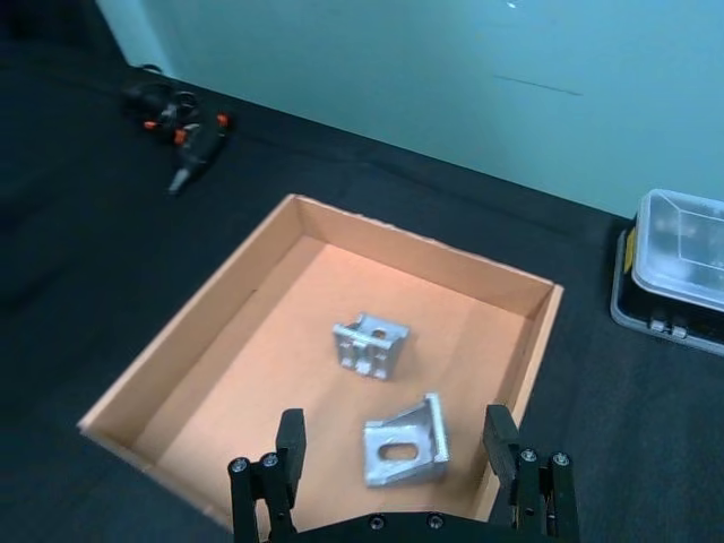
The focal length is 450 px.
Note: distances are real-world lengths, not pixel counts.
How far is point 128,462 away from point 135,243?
18.0 cm

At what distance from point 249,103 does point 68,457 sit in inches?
15.02

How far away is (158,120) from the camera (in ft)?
1.386

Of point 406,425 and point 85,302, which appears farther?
point 85,302

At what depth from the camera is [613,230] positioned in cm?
35.7

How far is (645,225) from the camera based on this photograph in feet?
0.956

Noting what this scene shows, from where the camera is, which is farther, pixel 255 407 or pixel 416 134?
pixel 416 134

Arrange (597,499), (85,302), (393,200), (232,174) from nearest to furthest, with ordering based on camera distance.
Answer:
(597,499) < (85,302) < (393,200) < (232,174)

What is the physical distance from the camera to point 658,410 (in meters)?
0.264

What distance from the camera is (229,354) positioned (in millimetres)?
294

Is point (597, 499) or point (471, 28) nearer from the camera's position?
point (597, 499)

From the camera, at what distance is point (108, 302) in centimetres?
32.6

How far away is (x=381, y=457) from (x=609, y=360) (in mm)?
160

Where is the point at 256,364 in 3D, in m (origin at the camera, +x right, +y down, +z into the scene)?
(-0.068, 0.060, 0.289)

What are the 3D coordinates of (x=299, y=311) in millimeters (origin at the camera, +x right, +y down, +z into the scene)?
(-44, 28, 315)

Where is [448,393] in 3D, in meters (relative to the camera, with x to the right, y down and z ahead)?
(0.054, 0.074, 0.273)

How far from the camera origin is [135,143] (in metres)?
0.454

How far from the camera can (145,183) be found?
412 mm

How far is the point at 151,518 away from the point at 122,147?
1.180 feet

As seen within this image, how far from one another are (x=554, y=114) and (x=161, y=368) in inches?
22.87

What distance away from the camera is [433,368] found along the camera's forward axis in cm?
28.4

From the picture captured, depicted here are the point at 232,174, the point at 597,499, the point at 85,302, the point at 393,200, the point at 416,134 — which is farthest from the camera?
the point at 416,134

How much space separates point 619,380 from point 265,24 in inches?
30.03
